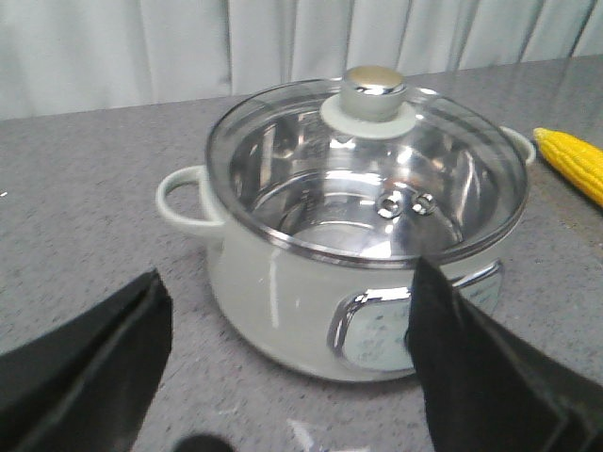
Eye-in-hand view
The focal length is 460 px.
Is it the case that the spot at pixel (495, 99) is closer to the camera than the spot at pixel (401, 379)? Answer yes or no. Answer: No
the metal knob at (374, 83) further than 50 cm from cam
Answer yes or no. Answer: No
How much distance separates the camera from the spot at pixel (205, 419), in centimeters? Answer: 32.4 cm
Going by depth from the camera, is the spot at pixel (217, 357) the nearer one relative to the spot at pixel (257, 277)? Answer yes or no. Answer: No
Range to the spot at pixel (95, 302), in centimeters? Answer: 39.9 cm
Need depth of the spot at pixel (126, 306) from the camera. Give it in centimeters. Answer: 9.0 cm
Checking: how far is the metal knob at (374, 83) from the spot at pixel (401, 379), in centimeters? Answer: 22.1 cm
